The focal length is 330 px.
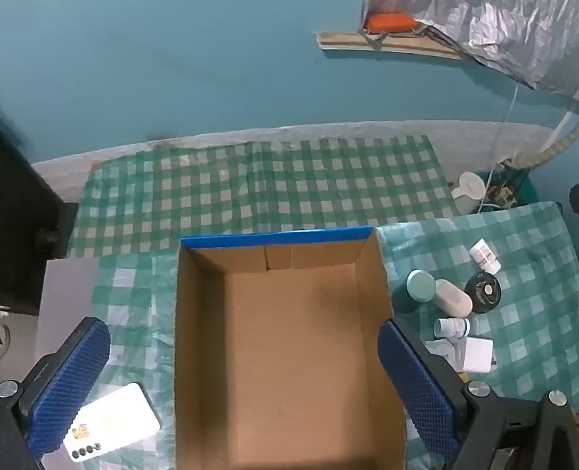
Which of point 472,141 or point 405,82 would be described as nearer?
point 405,82

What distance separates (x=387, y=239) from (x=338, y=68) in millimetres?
529

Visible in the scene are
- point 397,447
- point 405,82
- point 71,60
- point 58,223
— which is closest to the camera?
point 397,447

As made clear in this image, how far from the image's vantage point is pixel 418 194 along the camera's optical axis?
924 millimetres

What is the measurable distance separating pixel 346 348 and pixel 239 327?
0.145 metres

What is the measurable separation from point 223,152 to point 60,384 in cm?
94.7

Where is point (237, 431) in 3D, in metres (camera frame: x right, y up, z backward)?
(-0.057, -0.249, -0.355)

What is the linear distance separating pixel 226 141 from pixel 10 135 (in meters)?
0.755

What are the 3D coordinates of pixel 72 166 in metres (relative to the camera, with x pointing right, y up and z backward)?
(-0.762, 0.243, -0.950)

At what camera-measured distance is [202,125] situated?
0.907 metres

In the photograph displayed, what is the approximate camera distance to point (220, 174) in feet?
3.063

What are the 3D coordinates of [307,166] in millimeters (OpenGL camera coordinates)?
(54, 201, -949)

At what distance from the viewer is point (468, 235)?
49.0 cm

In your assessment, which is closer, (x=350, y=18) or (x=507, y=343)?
(x=507, y=343)

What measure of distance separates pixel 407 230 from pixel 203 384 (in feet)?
1.213

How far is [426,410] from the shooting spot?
8.0 centimetres

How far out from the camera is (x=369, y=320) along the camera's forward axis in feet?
1.278

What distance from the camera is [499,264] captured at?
1.432ft

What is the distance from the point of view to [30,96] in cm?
64.8

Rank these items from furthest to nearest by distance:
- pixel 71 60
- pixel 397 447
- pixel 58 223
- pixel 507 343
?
pixel 58 223 > pixel 71 60 > pixel 507 343 > pixel 397 447

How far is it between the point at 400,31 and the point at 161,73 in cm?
62.8

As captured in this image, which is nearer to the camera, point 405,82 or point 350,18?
point 350,18

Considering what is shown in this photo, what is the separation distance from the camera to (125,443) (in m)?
0.330
